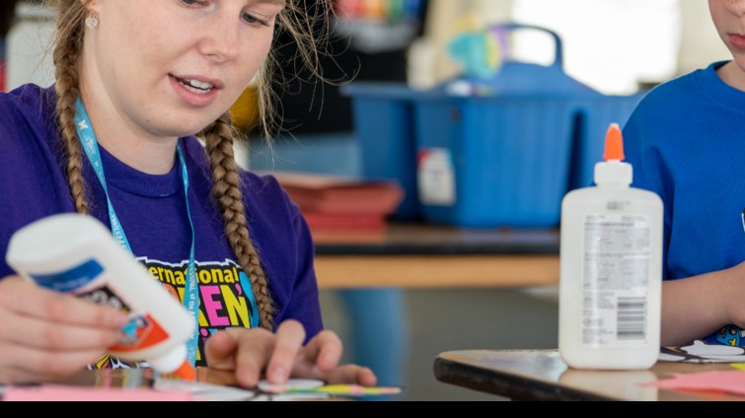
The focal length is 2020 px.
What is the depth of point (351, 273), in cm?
255.2
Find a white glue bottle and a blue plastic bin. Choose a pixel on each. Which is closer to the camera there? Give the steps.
White glue bottle: at (610, 269), depth ≈ 147.9 cm
Blue plastic bin: at (486, 142), depth ≈ 281.8 cm
Comparison: 147.9 < 281.8
Closer: white glue bottle
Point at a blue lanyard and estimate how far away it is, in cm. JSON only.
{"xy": [116, 225], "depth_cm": 165.1}
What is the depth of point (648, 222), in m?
1.49
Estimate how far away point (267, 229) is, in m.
1.78
